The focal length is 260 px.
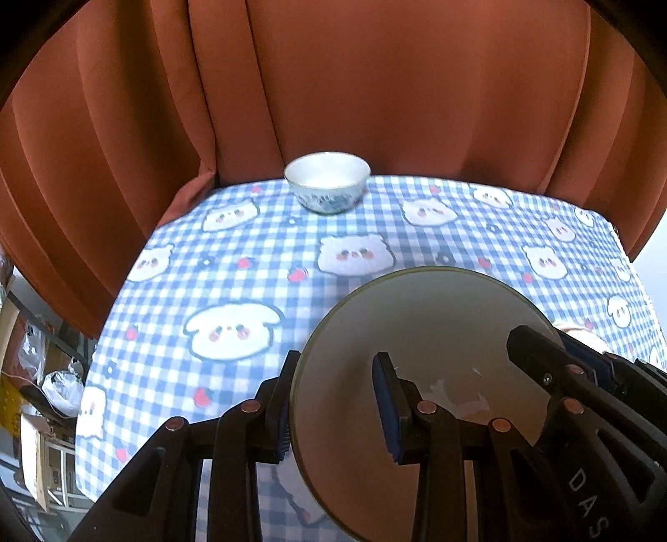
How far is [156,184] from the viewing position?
407 millimetres

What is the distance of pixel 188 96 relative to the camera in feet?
0.848

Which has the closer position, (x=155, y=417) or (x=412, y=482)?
(x=412, y=482)

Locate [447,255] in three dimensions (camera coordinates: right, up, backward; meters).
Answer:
(0.155, 0.050, -0.332)

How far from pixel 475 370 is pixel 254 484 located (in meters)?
0.111

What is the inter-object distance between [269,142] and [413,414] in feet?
1.492

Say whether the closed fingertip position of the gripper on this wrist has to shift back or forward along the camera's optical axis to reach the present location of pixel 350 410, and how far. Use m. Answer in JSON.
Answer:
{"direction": "back", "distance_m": 0.022}

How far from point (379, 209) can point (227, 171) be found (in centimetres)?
29.7

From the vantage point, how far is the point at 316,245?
347mm

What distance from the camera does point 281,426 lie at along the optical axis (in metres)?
0.071

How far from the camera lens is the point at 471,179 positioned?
0.451 metres

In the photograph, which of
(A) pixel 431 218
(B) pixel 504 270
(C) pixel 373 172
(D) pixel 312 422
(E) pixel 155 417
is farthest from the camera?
(C) pixel 373 172

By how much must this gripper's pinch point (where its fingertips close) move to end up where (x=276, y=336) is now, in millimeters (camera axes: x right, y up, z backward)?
(-63, -13, -134)

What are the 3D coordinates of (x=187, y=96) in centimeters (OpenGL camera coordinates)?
(-22.8, 29.9, -25.7)

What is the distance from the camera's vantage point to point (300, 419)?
0.085 m

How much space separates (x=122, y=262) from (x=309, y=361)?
0.683 meters

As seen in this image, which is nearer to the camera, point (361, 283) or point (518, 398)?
point (518, 398)

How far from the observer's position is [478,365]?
0.362 feet

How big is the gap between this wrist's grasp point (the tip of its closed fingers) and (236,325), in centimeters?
18.1

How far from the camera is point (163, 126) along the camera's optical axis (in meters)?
0.345

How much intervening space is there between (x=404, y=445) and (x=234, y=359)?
22.7cm

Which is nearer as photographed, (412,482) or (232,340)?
(412,482)

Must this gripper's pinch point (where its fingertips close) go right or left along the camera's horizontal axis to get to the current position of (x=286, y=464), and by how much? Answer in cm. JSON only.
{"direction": "left", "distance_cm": 4.4}

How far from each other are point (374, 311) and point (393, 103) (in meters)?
0.393

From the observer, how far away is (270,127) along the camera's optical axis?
0.358 m

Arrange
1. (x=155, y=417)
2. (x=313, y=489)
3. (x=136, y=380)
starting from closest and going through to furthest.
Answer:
(x=313, y=489) < (x=155, y=417) < (x=136, y=380)

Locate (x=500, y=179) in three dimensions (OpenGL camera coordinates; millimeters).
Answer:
(358, 244, -435)
